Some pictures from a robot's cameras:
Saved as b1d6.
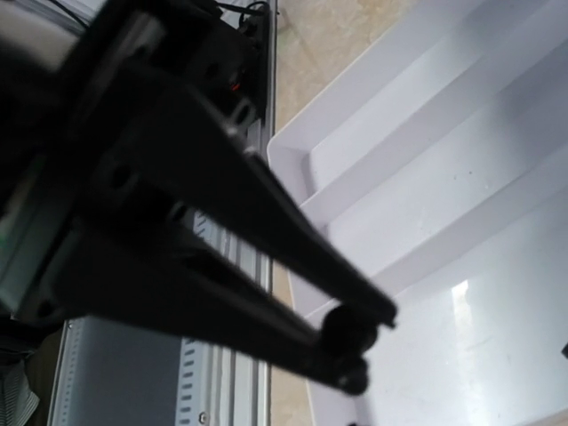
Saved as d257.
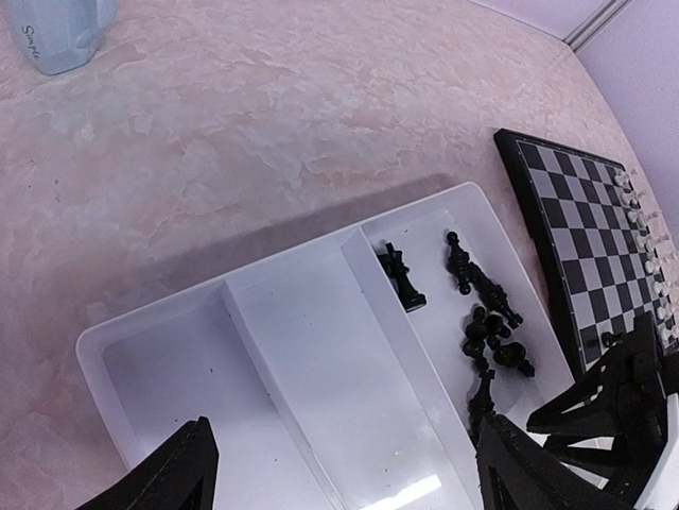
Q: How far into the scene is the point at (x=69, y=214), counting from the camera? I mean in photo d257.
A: It's about 18.4 centimetres away.
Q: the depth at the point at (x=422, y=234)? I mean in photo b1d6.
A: It's roughly 26.8 centimetres from the lens.
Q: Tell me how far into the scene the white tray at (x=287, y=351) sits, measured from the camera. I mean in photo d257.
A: That's 20.5 centimetres.
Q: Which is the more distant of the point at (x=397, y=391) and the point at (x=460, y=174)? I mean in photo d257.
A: I'd go with the point at (x=460, y=174).
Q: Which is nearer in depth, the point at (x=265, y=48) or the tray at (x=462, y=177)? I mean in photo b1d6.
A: The tray at (x=462, y=177) is closest.
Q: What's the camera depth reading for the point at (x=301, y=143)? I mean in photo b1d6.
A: Maybe 37.6 centimetres.
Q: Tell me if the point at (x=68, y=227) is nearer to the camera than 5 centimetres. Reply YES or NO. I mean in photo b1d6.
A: NO.
